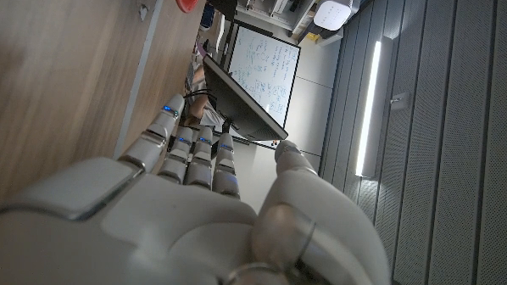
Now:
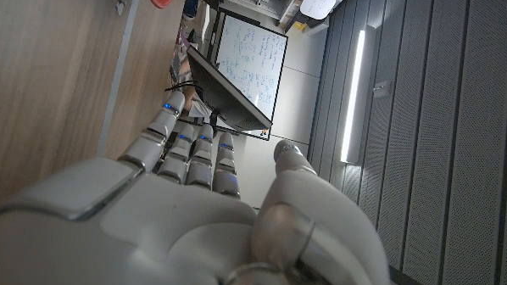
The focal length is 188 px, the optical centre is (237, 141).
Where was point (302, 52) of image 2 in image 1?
[314, 62]
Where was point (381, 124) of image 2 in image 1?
[399, 137]
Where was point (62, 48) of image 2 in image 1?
[83, 52]
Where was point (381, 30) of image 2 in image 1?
[399, 41]
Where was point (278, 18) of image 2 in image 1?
[291, 29]
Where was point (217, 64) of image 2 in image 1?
[230, 73]
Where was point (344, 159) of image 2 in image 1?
[359, 173]
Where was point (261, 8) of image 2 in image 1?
[274, 20]
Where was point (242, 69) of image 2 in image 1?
[254, 79]
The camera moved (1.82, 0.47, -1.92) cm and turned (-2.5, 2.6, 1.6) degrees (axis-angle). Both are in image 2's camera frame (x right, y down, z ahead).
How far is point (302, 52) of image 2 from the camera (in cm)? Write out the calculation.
In image 1: (314, 62)
Lens distortion: small, but non-square pixels can throw off triangulation
Estimated depth ≈ 248.9 cm
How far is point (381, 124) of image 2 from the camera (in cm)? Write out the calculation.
In image 1: (399, 137)
Lens distortion: small
Corrected for the turn = (399, 137) rotated by (2.5, -2.6, -1.6) degrees = (385, 125)
Disparity in x = 385 - 381 = 4 px, too small to triangulate
Estimated depth ≈ 156.8 cm
